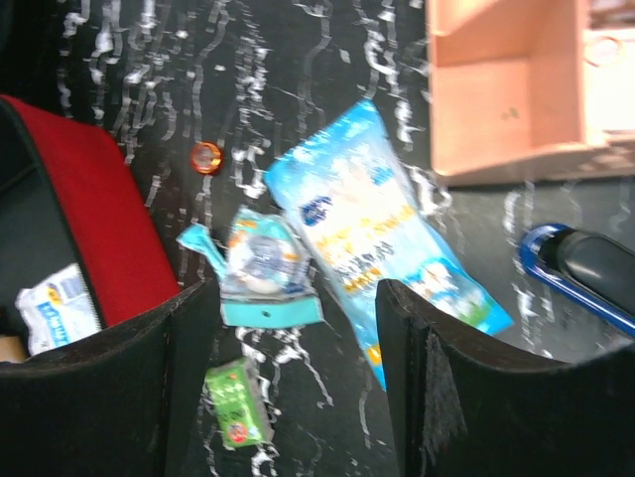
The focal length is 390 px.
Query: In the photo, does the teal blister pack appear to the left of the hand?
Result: yes
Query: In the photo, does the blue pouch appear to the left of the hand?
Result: no
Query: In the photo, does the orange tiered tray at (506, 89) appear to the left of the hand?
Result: no
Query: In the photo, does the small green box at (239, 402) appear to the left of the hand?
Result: yes
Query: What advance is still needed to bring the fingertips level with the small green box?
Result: 0.8 cm
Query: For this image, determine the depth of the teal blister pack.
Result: 28.1 cm
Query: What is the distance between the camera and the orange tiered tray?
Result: 25.0 cm
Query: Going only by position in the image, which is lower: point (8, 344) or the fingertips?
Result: point (8, 344)
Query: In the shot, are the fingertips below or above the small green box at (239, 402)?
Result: above
